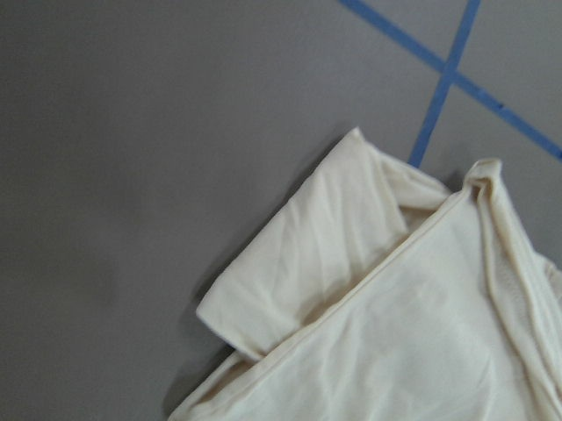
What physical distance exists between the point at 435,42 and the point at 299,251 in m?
0.167

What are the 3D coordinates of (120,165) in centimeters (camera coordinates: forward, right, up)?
(20.0, -7.9, 2.3)

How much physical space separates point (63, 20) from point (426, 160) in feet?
0.718

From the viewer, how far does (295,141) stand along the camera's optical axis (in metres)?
0.234

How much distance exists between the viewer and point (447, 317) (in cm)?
25.5

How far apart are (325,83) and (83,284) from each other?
0.170m

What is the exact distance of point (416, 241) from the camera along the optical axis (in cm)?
24.7

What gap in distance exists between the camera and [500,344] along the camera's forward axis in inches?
11.23

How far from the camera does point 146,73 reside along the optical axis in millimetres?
203

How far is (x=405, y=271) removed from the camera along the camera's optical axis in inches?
9.64

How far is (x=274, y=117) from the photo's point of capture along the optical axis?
0.751 ft

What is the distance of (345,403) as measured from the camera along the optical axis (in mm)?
237

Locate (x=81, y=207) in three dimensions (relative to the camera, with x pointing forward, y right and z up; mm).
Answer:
(194, -95, 3)

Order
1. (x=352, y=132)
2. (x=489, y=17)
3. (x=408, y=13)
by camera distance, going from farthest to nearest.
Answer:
1. (x=489, y=17)
2. (x=408, y=13)
3. (x=352, y=132)

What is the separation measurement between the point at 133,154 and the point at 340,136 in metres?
0.118

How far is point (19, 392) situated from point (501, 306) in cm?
28.9

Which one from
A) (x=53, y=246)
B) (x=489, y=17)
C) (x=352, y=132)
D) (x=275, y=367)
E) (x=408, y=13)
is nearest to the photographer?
(x=53, y=246)

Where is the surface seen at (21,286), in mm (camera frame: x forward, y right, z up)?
(187, -119, -34)

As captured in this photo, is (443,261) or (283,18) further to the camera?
(443,261)

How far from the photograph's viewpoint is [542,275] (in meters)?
0.290

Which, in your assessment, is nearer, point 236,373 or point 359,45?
point 236,373

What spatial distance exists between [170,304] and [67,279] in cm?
5.0

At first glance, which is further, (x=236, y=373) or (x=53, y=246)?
(x=236, y=373)
